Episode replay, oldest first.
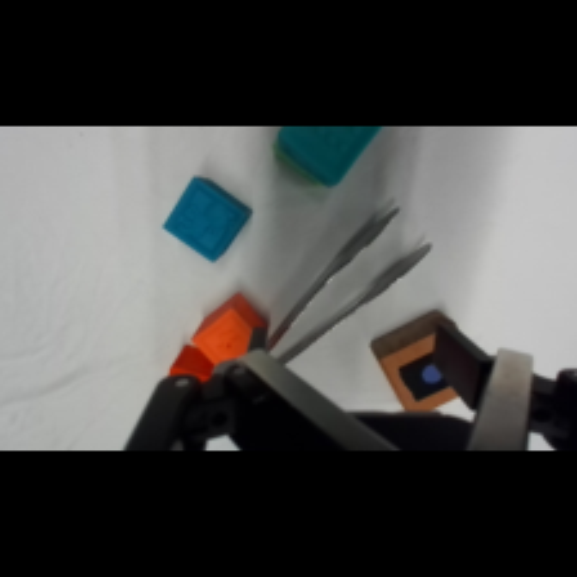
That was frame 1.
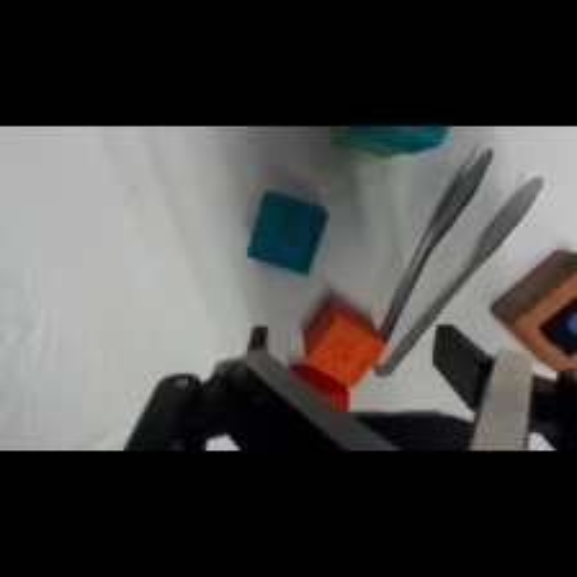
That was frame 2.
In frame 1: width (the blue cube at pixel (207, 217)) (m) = 0.058
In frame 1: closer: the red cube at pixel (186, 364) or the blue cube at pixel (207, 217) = blue cube
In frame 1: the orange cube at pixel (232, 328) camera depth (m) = 0.309
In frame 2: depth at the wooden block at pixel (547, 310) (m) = 0.282
